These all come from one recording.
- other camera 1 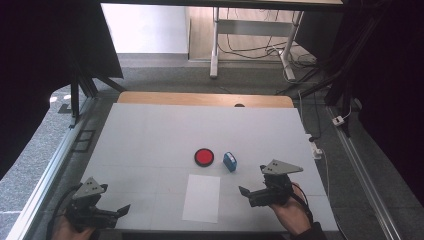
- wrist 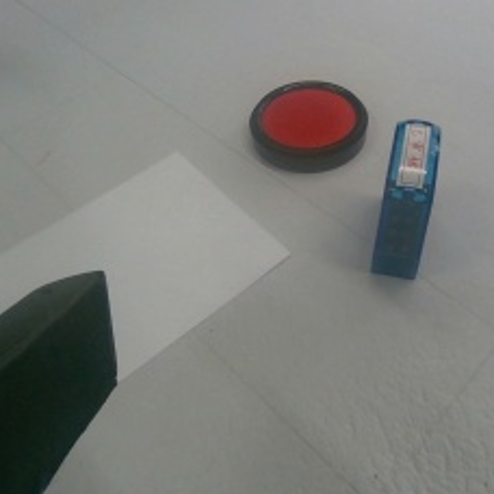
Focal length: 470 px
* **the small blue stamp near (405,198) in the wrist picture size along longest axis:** 0.071 m
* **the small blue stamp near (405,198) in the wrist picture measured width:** 0.018 m
